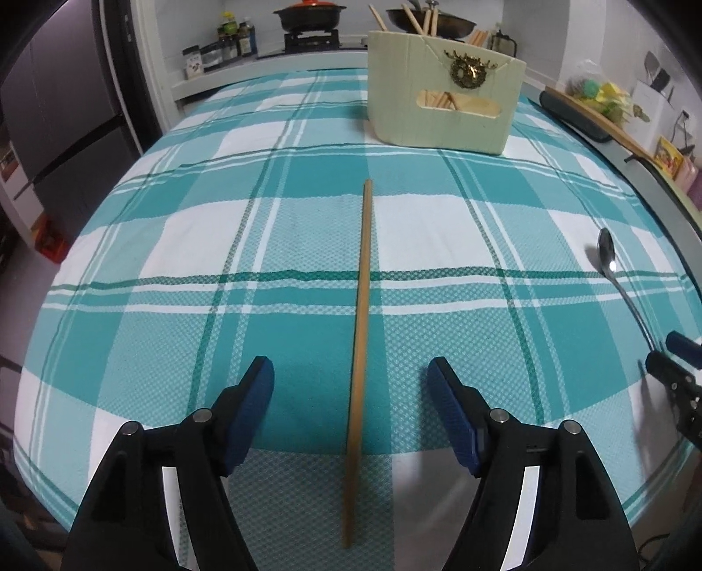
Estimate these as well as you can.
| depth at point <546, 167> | 24.6 centimetres |
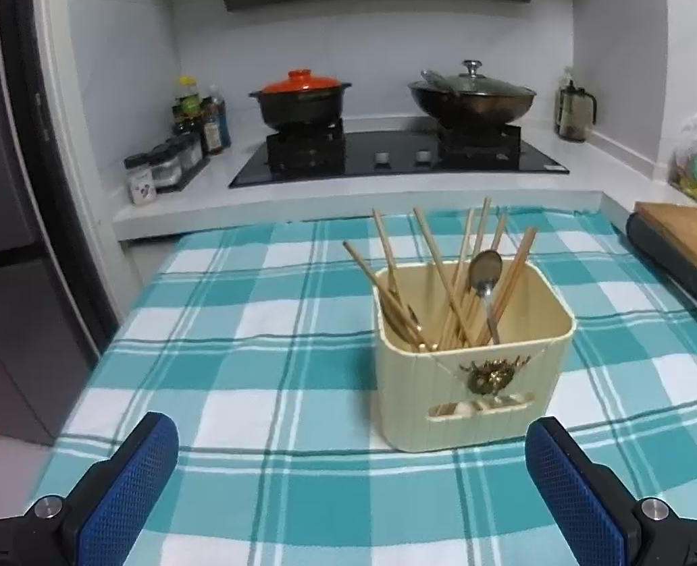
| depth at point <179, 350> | 49.3 centimetres |
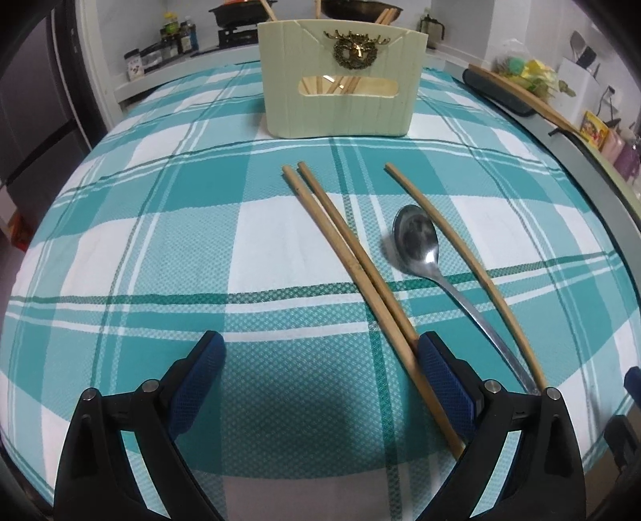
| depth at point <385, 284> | 12.8 centimetres |
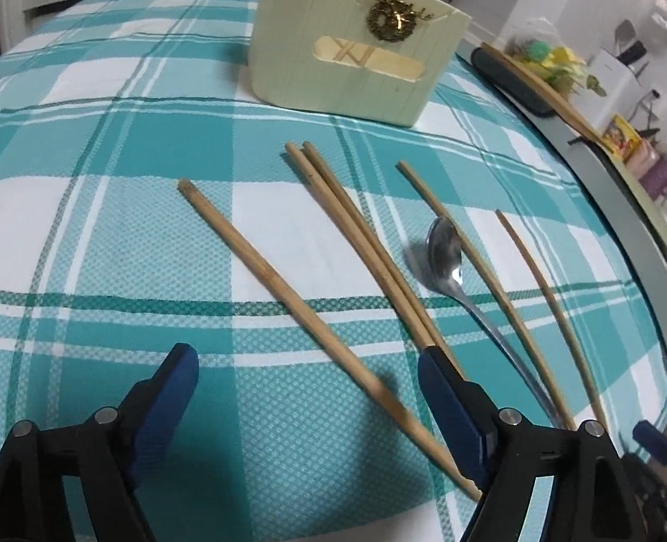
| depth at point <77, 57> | 20.0 centimetres |
